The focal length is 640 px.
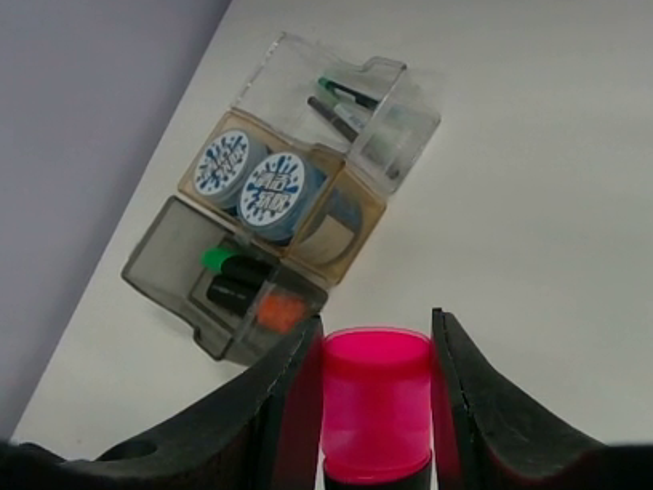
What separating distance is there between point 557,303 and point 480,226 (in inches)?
3.17

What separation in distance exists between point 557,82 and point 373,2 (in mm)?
235

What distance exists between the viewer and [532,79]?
0.448 meters

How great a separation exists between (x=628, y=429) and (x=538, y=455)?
28.9 centimetres

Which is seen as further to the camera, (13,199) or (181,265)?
(13,199)

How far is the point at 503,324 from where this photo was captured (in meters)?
0.383

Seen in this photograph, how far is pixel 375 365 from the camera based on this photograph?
0.456ft

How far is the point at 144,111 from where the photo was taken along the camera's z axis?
28.61 inches

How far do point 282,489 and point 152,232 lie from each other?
1.556 ft

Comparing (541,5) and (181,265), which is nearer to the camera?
(541,5)

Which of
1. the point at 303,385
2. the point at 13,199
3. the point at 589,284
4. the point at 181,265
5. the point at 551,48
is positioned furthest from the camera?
the point at 13,199

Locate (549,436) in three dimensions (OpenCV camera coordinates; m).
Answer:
(0.028, 0.024, 0.076)

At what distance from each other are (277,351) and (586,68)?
0.386 m

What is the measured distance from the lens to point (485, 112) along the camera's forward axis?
0.461 meters

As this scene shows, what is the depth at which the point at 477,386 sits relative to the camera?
0.317 feet

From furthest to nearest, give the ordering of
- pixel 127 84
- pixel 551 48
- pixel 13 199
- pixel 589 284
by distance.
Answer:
pixel 127 84
pixel 13 199
pixel 551 48
pixel 589 284

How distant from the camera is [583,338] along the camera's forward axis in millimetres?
349

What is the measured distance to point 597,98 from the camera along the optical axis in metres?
0.408

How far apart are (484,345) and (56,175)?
48.7 centimetres

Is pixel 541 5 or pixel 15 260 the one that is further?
pixel 15 260

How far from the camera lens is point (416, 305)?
428 millimetres

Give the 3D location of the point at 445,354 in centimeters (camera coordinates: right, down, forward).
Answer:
(2.2, 2.0, 11.3)

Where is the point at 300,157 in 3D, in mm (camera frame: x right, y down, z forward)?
(-18, -61, 452)
